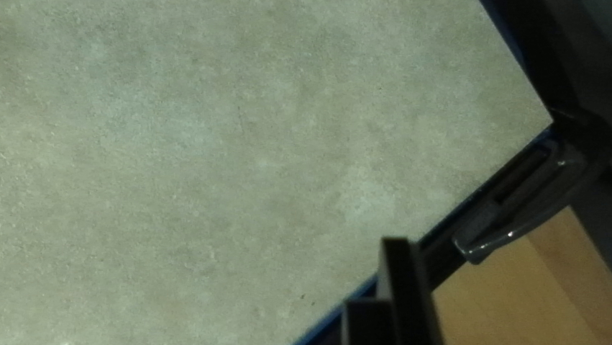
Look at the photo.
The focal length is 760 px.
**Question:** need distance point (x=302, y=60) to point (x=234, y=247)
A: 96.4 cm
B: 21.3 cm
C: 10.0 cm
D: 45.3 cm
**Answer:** C

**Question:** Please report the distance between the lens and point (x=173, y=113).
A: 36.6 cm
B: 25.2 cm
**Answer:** A

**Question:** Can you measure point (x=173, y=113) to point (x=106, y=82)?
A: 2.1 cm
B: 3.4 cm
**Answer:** B

